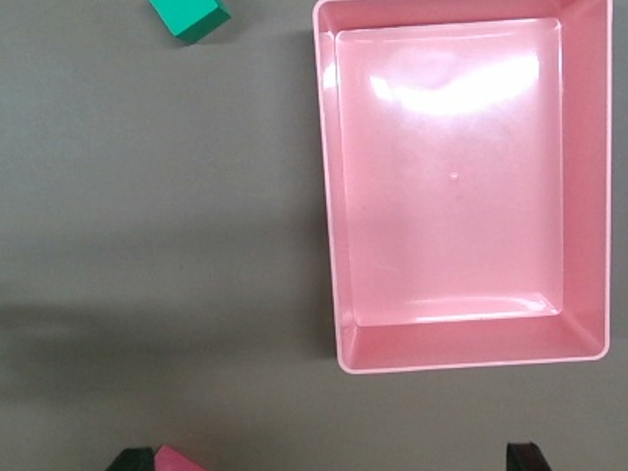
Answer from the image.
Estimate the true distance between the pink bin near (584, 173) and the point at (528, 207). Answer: 7.3 centimetres
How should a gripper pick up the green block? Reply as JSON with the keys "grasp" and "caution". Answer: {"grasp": "Close the fingers on two opposite side faces of the block, turning the gripper to match its angle", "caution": "Part of the block is out of view, so move the camera to see all of it before grasping"}
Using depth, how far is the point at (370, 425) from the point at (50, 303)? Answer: 36.4 centimetres
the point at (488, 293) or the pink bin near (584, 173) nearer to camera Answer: The pink bin near (584, 173)
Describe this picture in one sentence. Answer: An empty pink plastic tray sits on a grey surface, with a green block near the top edge, and a pink object and dark gripper tips partly visible along the bottom.
